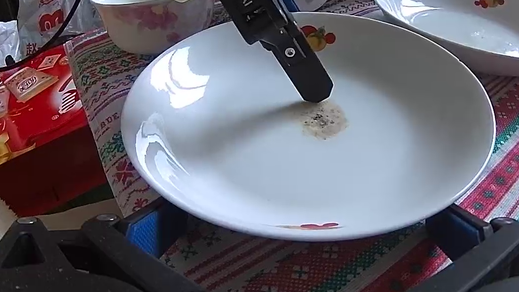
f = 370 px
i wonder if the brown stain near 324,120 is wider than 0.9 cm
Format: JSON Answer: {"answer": true}
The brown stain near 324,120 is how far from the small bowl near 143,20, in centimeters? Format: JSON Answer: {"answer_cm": 14.7}
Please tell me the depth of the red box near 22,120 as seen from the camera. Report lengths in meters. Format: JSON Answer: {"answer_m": 0.392}
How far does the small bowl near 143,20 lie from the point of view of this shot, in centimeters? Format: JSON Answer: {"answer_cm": 22.9}
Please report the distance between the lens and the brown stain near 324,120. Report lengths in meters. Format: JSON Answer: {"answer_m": 0.180}
